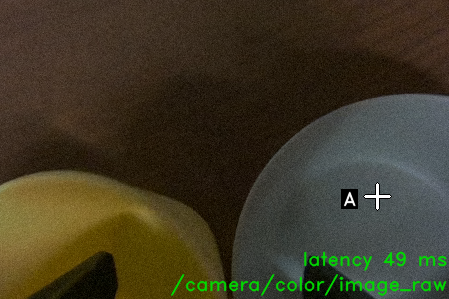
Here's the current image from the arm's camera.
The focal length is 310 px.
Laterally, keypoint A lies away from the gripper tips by 8.0 cm to the right.
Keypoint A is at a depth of 14.2 cm.
